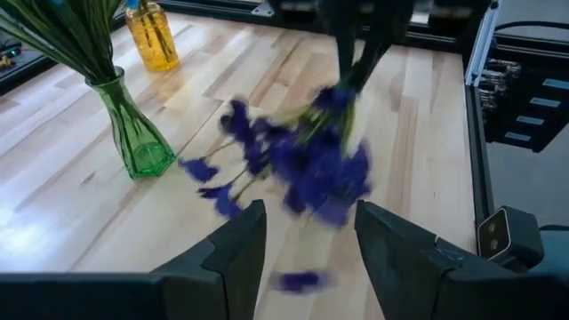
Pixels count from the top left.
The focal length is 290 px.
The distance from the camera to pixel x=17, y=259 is 0.288 metres.
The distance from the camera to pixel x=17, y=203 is 0.334 metres.
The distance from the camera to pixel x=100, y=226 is 0.313 metres.
